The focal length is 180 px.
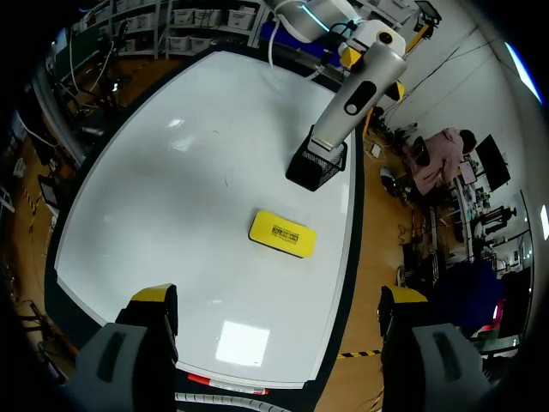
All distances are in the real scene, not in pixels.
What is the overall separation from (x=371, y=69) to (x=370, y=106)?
2.06 inches

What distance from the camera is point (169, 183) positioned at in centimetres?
28.0

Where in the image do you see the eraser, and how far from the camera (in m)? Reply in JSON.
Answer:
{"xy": [282, 233], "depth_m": 0.296}

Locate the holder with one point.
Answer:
(315, 166)

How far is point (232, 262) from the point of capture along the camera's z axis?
0.900ft

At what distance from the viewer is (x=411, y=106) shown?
1684 mm

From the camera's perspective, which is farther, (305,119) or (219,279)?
(305,119)

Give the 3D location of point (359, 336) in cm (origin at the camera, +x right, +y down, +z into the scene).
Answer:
(64.1, 100.4, 107.0)

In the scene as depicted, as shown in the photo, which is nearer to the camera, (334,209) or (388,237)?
(334,209)

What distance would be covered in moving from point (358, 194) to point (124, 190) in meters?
0.510

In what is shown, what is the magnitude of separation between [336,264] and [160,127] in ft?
1.555

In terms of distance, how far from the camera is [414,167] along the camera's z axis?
1242 millimetres

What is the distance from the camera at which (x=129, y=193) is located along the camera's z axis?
247 millimetres

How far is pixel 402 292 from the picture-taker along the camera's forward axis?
2.68 inches

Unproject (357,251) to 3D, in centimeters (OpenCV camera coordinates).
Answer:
(16.9, 9.0, 35.8)

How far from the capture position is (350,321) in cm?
109.7

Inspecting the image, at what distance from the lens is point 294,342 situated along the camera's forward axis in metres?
0.256

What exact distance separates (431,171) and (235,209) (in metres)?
1.598

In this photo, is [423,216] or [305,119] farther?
[423,216]
